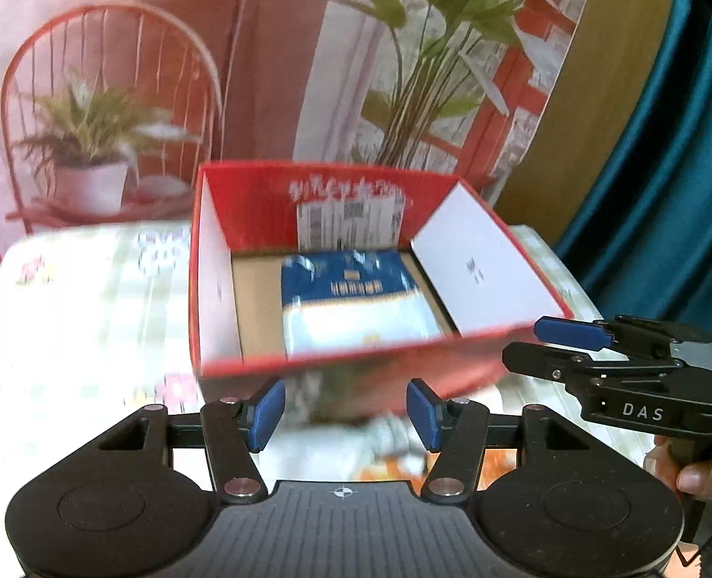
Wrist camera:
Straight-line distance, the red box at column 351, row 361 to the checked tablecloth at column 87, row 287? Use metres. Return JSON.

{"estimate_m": 0.321}

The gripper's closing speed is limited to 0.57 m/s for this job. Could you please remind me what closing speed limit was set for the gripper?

0.57 m/s

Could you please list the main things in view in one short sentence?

There is an open red box holding a blue-and-white pack, a covered table, a teal curtain, a backdrop showing plants and a chair, black gripper parts, and part of a hand.

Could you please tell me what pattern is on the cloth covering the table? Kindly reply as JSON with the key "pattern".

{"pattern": "pale checks with flowers"}

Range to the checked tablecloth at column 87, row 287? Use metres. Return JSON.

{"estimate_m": 0.300}

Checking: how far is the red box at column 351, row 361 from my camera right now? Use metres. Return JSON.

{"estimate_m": 0.189}

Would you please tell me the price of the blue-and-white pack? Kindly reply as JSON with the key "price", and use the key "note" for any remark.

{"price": null, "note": "The price can't be told from the photo."}

